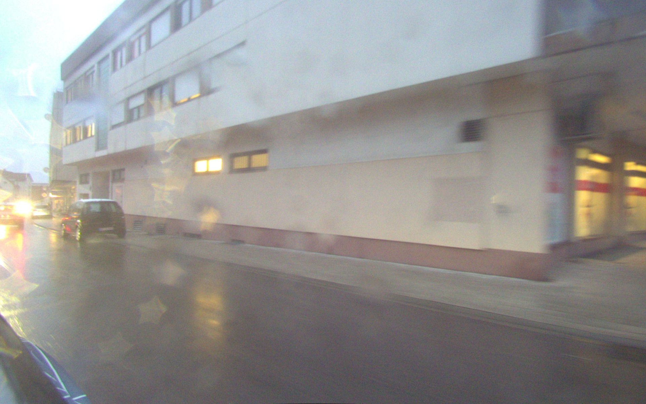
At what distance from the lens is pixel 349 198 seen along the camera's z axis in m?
8.68

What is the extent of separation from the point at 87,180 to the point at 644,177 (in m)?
30.5

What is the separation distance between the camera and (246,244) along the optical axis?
11.4 m

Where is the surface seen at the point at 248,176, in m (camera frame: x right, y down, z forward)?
(-2.38, -0.81, 11.46)

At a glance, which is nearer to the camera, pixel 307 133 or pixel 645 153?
pixel 307 133

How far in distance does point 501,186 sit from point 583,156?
338 centimetres

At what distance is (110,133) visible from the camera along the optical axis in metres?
18.0

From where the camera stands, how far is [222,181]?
12.5 m

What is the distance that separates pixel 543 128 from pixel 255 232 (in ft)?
27.3

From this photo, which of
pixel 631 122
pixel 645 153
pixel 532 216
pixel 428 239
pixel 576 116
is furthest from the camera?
pixel 645 153

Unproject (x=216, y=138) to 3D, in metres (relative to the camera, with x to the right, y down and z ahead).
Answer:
(-3.90, -2.33, 12.85)

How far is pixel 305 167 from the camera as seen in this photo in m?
9.67

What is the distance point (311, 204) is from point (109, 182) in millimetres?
16663

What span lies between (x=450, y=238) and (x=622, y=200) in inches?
296

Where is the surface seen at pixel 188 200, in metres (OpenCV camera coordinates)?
(-5.44, -0.01, 14.13)

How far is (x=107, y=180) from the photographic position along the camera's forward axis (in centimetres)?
2348

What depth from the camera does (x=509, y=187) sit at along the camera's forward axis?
20.6ft

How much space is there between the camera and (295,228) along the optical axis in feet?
32.6

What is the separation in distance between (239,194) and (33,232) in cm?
3569

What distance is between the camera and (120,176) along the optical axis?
64.5ft

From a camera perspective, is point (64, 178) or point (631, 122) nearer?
point (631, 122)

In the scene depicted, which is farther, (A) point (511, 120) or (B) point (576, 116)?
(B) point (576, 116)

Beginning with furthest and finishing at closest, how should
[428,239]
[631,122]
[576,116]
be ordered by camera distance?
[631,122], [576,116], [428,239]
